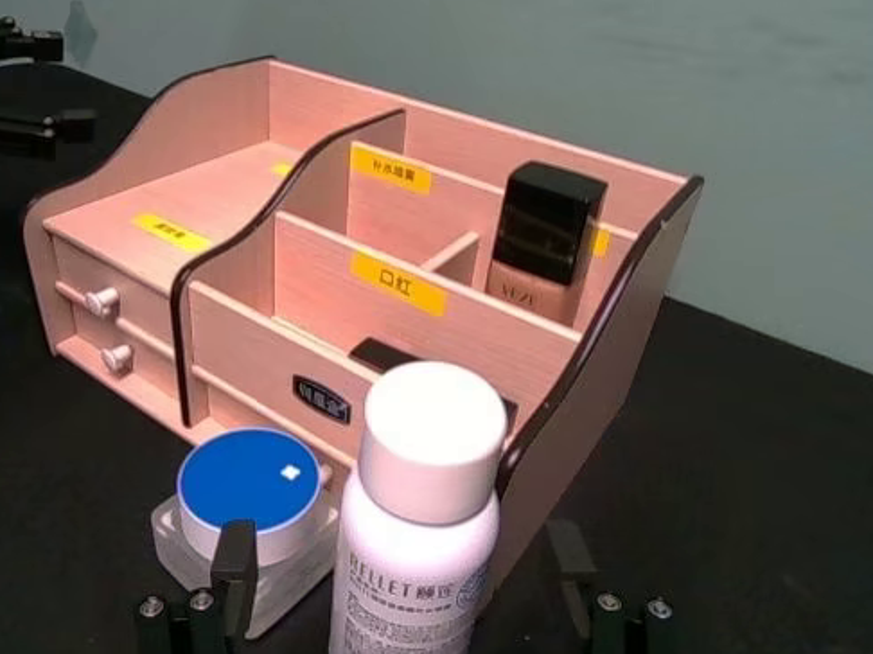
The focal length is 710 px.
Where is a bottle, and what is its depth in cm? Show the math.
Position in the image: (421, 505)
Opposite edges: (339, 522), (497, 537)
Span in the image = √((497 − 339)² + (537 − 522)²) = 159 px
Real span ≈ 4.1 cm
Distance from the camera = focal length × real span / span in the image = 710 × 4.1 / 159 = 18.3 cm
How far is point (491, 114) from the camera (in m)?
0.561
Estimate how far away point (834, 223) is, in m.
0.442
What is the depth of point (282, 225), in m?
0.348
